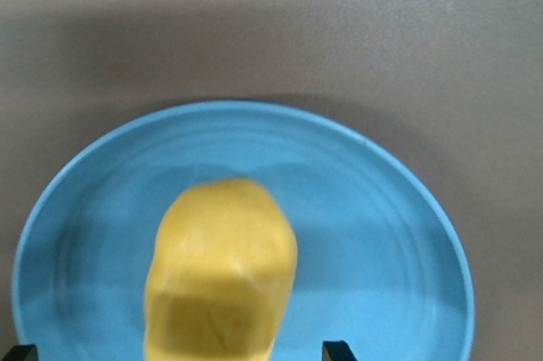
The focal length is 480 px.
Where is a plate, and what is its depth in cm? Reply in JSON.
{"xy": [382, 287], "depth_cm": 21.1}
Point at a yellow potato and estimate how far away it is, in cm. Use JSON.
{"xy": [223, 272], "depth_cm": 16.8}
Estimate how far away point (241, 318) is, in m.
0.173
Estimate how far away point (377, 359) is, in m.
0.220
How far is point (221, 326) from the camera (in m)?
0.174
